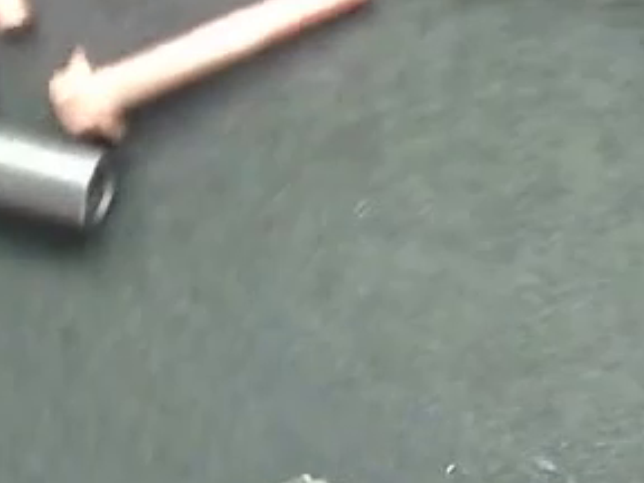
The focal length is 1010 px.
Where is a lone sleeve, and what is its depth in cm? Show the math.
Pixel: (23, 175)
Endpoints: (15, 214), (34, 136)
Span in pixels = √((34 − 15)² + (214 − 136)²) = 80 px
Real span ≈ 1.8 cm
Depth = focal length × real span ÷ span in pixels = 1010 × 1.8 ÷ 80 = 22.7 cm
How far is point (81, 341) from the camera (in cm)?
23.4
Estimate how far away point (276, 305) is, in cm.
23.2
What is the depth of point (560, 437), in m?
0.229
